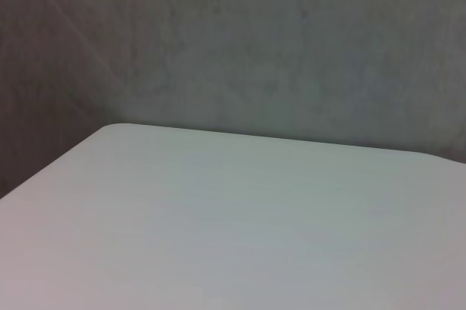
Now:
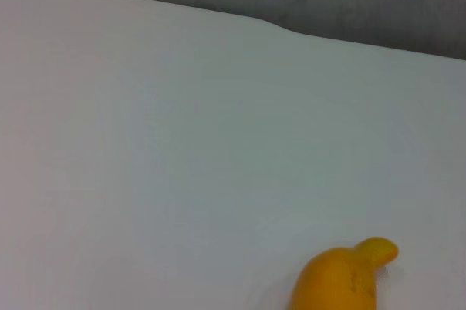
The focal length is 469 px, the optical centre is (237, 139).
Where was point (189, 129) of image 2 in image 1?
[399, 250]
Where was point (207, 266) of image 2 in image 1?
out of view
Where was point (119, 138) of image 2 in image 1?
[340, 257]
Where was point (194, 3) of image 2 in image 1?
[359, 144]
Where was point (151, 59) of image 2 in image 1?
[342, 191]
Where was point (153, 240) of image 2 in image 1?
out of view
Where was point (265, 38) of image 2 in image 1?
[438, 169]
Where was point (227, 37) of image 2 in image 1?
[401, 170]
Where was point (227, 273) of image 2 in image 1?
out of view
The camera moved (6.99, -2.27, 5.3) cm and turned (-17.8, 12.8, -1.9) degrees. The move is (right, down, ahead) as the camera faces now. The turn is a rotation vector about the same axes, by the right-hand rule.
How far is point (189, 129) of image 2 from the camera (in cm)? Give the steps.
In image 1: (399, 250)
Lens distortion: small
With the camera's turn undone = (399, 250) rotated by (17.8, -12.8, 1.9) degrees = (284, 103)
Disparity in x = 284 - 189 = 95 px
Pixels from centre = 284 - 237 = 47 px
Depth = (focal length * move right - pixels from centre * move ahead) / disparity = (469 * 6.99 - 47 * 5.3) / 95 = (3278.31 - 249.1) / 95 = 3029.21 / 95 = 31.9 cm
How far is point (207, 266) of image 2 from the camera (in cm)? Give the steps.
In image 1: out of view, so can't triangulate
Depth by eye ≈ 23.6 cm
